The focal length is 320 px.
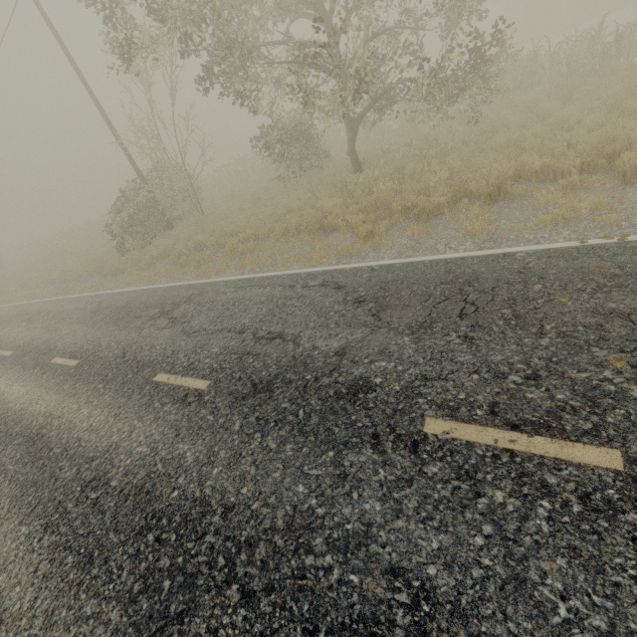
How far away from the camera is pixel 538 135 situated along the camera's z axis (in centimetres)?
873

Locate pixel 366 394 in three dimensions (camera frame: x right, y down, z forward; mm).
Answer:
(588, 928, 3881)

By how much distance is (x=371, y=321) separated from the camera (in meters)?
4.99

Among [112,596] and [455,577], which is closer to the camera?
[455,577]

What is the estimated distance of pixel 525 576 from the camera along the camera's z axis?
2.18m

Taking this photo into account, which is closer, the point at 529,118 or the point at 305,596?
the point at 305,596

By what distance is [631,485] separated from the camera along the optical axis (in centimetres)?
234

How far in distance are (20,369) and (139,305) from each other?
11.7 feet

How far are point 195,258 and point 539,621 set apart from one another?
1198 centimetres

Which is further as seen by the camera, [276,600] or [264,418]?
[264,418]

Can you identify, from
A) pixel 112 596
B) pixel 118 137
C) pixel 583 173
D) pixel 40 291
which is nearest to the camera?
pixel 112 596

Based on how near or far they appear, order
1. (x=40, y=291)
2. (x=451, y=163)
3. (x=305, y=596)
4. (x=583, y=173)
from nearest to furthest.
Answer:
(x=305, y=596) → (x=583, y=173) → (x=451, y=163) → (x=40, y=291)

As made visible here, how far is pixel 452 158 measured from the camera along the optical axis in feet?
34.6

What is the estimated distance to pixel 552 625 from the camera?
197 cm

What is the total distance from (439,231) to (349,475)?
5.75m

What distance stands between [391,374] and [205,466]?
8.44ft

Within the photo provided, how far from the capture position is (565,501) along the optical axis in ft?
7.91

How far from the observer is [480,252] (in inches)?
220

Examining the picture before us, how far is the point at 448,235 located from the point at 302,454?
5469mm

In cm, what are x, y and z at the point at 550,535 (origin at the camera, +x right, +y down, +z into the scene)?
(167, 156, 229)

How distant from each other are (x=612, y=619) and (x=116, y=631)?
3871 mm

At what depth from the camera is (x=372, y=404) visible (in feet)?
12.2
